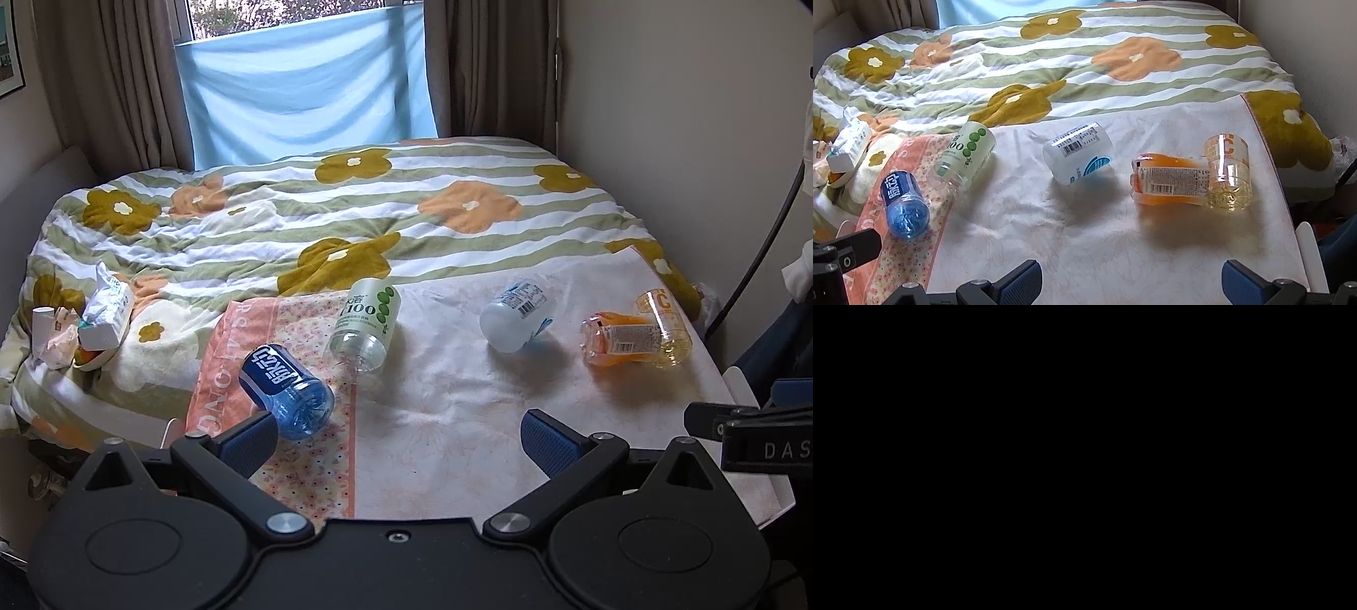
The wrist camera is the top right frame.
Input: Set the gripper width for the white cup at (1080, 158): how wide is it in cm? Number only.
Output: 8.4
Input: What is the distance between the camera and the white cup at (1080, 158) in cm? Number only.
Output: 37.3
